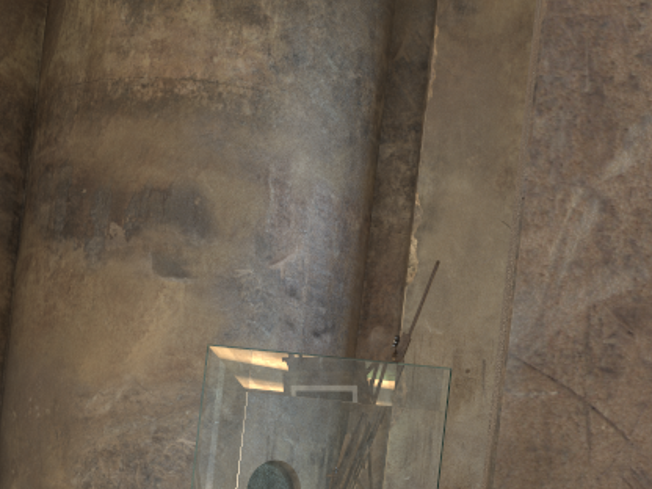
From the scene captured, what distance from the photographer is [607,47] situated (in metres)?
4.45

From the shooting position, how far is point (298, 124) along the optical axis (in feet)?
63.0

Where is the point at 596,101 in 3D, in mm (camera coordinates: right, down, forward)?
(820, -419, 4413)

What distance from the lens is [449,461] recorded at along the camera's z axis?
1105 centimetres

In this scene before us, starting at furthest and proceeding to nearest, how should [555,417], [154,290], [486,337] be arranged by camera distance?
[154,290], [486,337], [555,417]

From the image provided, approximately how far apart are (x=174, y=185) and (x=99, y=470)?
12.6 ft

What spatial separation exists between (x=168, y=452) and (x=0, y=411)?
11.2 feet

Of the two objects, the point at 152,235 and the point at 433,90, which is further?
the point at 152,235

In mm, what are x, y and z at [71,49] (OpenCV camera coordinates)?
(-3480, -2584, 19861)

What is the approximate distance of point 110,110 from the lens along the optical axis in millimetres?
19102

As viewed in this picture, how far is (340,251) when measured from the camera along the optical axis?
767 inches

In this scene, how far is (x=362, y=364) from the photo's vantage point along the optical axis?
4672cm

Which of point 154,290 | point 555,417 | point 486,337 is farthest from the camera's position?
point 154,290

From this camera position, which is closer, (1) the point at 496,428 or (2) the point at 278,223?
(1) the point at 496,428

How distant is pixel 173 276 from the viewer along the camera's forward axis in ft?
60.1

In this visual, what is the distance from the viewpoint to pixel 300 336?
61.5 feet

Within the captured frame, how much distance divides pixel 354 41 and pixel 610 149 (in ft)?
52.0

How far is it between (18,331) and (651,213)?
16080mm

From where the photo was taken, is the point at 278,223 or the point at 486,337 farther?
the point at 278,223

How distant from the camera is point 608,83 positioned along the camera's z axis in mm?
4424

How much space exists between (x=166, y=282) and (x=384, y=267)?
3456mm

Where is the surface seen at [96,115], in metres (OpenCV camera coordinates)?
(-3.06, -1.67, 19.20)

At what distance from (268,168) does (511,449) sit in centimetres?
1486
